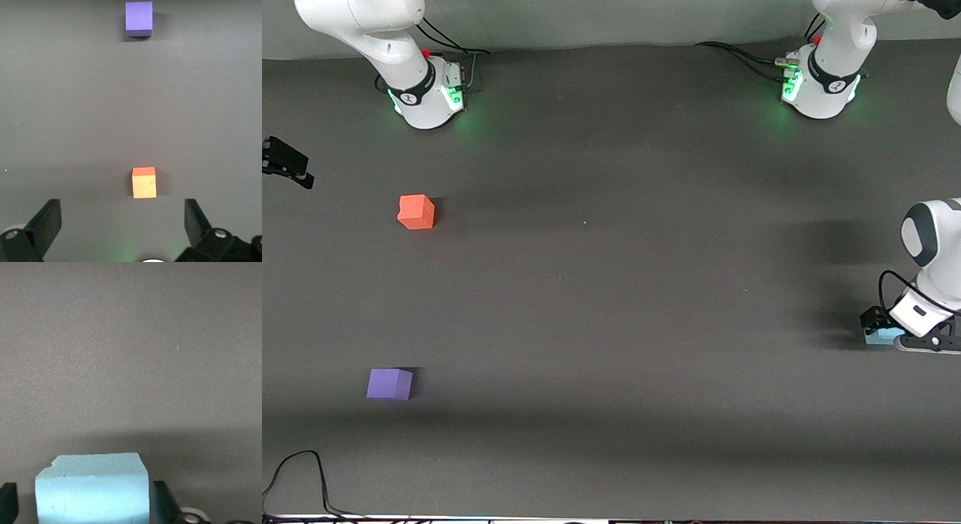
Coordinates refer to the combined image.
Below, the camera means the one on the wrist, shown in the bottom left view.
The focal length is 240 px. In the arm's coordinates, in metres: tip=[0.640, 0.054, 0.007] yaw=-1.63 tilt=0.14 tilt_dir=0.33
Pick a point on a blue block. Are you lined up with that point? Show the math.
Blue block: pixel (92, 500)
Where the gripper would land: (86, 498)
Gap right in the picture ≈ 0.009 m
Gap up in the picture ≈ 0.016 m
Picture right, in the arm's axes = (cos(yaw), sin(yaw)) = (cos(-1.63), sin(-1.63)) = (-0.059, -0.998)
Picture up, in the arm's axes = (-sin(yaw), cos(yaw)) = (0.998, -0.059)
Move = gap right × picture right + gap up × picture up = 0.009 × (-0.059, -0.998) + 0.016 × (0.998, -0.059) = (0.015, -0.010) m
Goal = tip + move = (0.640, 0.054) + (0.015, -0.010) = (0.655, 0.044) m
Distance to move = √(0.015² + (-0.010)²) = 0.018 m
Lined up (within 0.02 m)? 0.018 < 0.02, so yes
